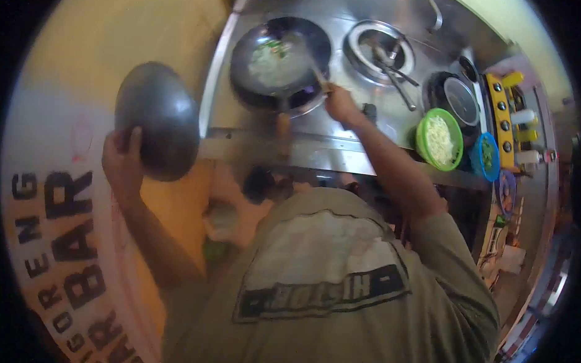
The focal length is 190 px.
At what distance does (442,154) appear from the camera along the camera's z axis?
0.555 meters

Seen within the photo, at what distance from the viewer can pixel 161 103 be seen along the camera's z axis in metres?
0.238

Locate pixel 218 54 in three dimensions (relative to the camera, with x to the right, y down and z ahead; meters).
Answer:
(-0.307, -0.537, 0.639)

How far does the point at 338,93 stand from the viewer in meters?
0.397

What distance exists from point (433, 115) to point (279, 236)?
2.364ft

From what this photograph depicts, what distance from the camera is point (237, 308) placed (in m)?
0.183

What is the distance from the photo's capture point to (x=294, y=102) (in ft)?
2.111

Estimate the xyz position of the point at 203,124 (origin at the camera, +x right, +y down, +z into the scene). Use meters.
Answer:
(-0.335, -0.220, 0.665)

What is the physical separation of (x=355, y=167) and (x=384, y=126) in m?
0.238

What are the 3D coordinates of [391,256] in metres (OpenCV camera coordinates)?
(0.122, 0.091, 0.197)

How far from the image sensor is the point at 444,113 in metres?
0.553

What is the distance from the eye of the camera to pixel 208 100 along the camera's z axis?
2.145 feet

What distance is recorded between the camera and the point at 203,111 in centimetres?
65.8

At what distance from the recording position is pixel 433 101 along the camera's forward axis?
0.597m
